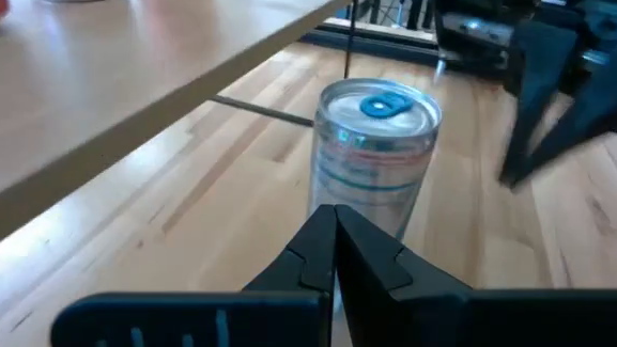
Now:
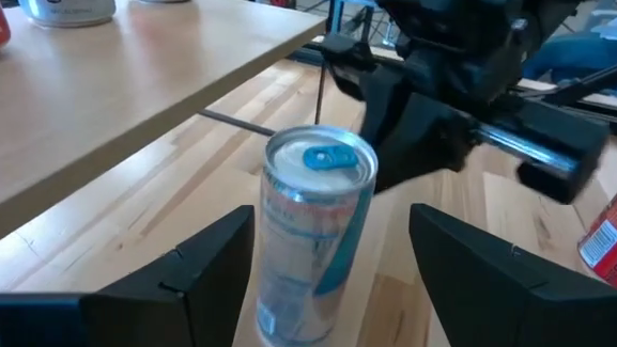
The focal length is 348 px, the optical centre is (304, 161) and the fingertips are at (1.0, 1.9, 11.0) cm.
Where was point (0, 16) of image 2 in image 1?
out of view
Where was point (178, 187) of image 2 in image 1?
[199, 178]
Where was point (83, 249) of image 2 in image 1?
[102, 247]
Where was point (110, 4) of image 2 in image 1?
out of view
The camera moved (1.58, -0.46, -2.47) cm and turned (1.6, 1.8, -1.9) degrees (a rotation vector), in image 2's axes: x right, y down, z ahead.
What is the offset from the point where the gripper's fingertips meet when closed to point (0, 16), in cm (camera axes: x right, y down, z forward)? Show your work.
Same point in image 1: out of view, so can't triangulate
Estimated depth ≈ 17.6 cm
Right of the camera ≈ -15.6 cm
Down from the camera ≈ -7.5 cm
Offset = (right, down, depth) − fingertips = (-15.6, -7.5, 17.6) − (1.0, 1.9, 11.0) = (-16.6, -9.4, 6.6) cm
Between the fingers? no
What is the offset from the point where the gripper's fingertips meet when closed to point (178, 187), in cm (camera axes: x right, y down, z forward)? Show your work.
Same point in image 1: (199, 178)
Lens distortion: small
Without the rotation = (199, 178) rotated by (-1.6, -1.8, 1.9) degrees = (186, 184)
Shift in x = 186 − 178 = 8 px, too small to triangulate
Estimated depth ≈ 32.8 cm
Right of the camera = (x − centre x) × depth ÷ focal length = (178 − 304) × 32.8 ÷ 348 = -11.9 cm
Down from the camera = (y − centre y) × depth ÷ focal length = (187 − 161) × 32.8 ÷ 348 = 2.5 cm
Offset = (right, down, depth) − fingertips = (-11.9, 2.5, 32.8) − (1.0, 1.9, 11.0) = (-12.9, 0.6, 21.8) cm
Between the fingers? no
